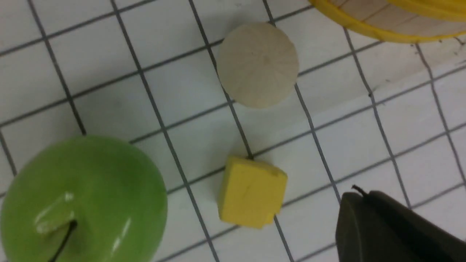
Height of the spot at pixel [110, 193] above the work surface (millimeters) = 65
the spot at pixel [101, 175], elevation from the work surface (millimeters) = 64
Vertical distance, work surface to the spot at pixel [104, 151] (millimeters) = 59
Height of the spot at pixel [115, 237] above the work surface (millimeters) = 64
